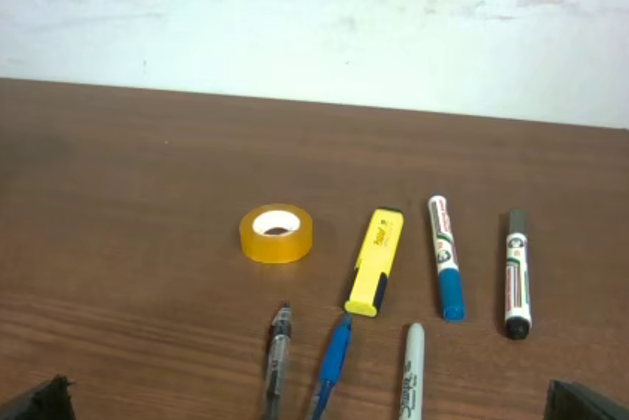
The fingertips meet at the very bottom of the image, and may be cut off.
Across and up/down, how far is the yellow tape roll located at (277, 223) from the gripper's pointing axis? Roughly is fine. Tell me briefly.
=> You'd move 3cm to the left and 9cm down.
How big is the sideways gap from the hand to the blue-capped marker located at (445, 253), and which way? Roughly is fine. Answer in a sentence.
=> Lining my fingers up with the blue-capped marker located at (445, 253) takes a sideways move of 10cm to the right.
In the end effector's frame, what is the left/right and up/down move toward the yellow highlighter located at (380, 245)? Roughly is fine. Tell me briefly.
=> The gripper should go 5cm to the right and 9cm down.
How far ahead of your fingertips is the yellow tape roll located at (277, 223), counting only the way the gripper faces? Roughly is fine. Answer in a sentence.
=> Moving straight along its axis, the tool tip reaches the level of the yellow tape roll located at (277, 223) after 28cm.
